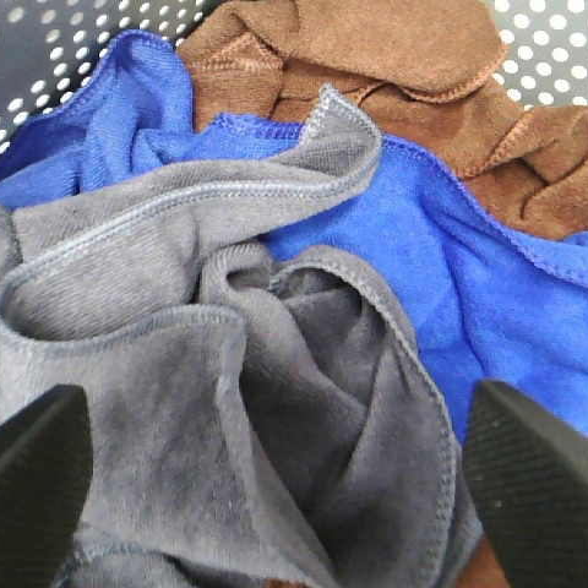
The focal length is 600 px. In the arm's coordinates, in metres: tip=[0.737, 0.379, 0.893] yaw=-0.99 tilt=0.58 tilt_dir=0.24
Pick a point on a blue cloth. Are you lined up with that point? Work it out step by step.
Blue cloth: at (566, 319)
Spot straight below the gripper: (240, 413)
Gap right in the picture ≈ 0.132 m
Gap up in the picture ≈ 0.033 m
Picture right, in the arm's axes = (cos(yaw), sin(yaw)) = (cos(-0.99), sin(-0.99)) = (0.549, -0.836)
Picture up, in the arm's axes = (-sin(yaw), cos(yaw)) = (0.836, 0.549)
Move = gap right * picture right + gap up * picture up = 0.132 * (0.549, -0.836) + 0.033 * (0.836, 0.549) = (0.100, -0.092) m
Goal = tip + move = (0.737, 0.379) + (0.100, -0.092) = (0.837, 0.287) m
Distance to move = sqrt(0.100^2 + (-0.092)^2) = 0.136 m
Lined up (within 0.02 m)? 0.136 >= 0.02, so no
